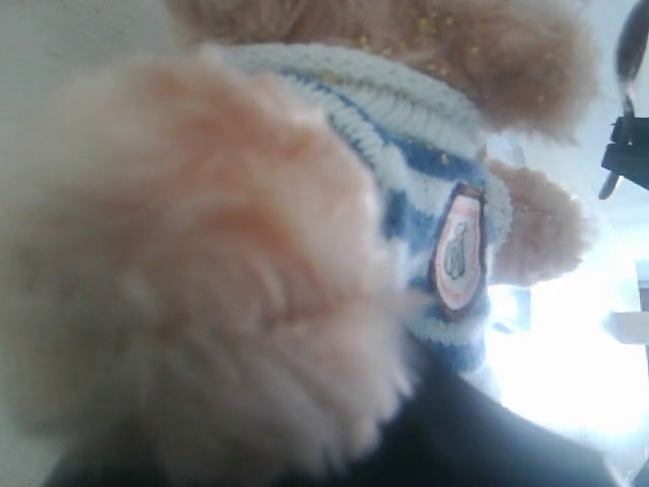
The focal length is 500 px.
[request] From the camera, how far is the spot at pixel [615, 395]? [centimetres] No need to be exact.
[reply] Approximately 105 centimetres.
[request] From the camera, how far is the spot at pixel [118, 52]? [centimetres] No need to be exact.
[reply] Approximately 22 centimetres.
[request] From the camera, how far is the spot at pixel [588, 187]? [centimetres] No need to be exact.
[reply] Approximately 121 centimetres.
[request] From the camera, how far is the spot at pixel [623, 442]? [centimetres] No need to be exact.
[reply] Approximately 104 centimetres.
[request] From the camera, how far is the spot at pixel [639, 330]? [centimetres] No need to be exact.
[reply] Approximately 122 centimetres.
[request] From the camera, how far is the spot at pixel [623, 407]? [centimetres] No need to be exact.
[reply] Approximately 111 centimetres.
